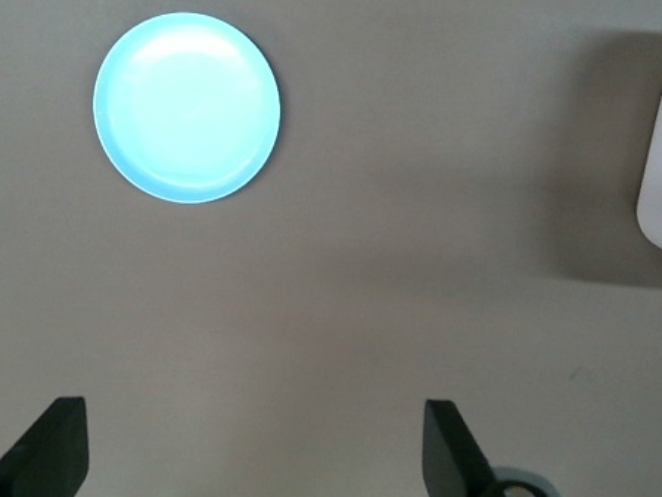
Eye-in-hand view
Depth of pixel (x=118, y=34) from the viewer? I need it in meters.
Somewhere near 0.542 meters.
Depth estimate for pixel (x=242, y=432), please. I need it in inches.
Pixel (x=242, y=432) sits about 26.4 inches away.
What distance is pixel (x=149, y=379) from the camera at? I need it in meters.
Its depth is about 0.646 meters.
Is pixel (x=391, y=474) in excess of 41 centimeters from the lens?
yes
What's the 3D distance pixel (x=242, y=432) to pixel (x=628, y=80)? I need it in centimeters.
Around 55.9 centimeters.
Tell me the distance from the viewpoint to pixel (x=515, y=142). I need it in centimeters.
58.9 centimeters.
